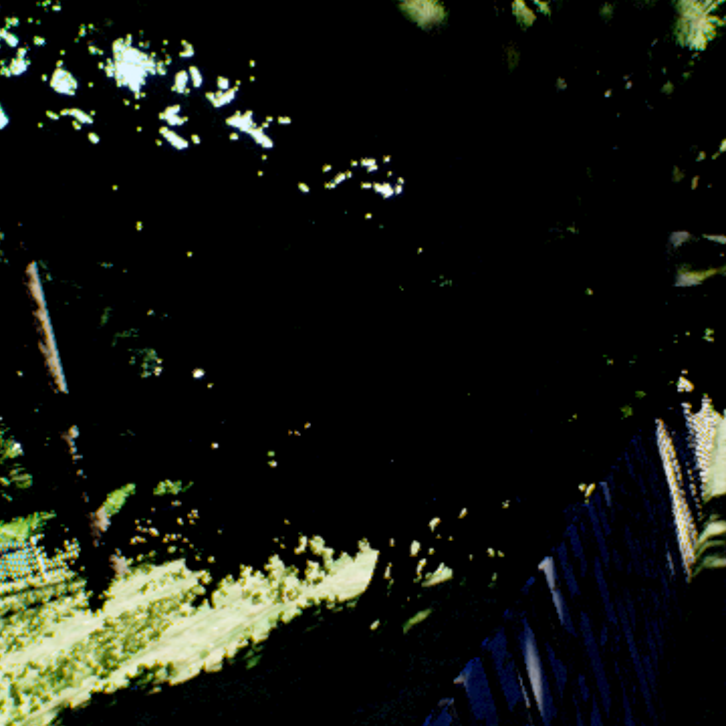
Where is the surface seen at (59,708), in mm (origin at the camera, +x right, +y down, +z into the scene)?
(-3134, 3670, 6934)

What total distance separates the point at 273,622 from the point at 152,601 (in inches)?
167

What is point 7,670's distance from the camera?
9596 mm

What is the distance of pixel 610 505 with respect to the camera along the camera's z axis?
128 inches

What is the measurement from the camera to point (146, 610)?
1039 centimetres

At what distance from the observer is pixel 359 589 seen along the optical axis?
7655 mm

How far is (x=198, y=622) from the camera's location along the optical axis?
872 centimetres

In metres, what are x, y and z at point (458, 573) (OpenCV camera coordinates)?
(0.55, 1.19, 3.48)

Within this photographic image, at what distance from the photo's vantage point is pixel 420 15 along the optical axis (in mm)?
2731

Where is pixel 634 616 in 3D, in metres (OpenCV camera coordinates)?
(1.40, 1.30, 3.06)

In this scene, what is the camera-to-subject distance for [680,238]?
3839mm

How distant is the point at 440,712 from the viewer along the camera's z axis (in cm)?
146

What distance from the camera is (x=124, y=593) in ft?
42.8
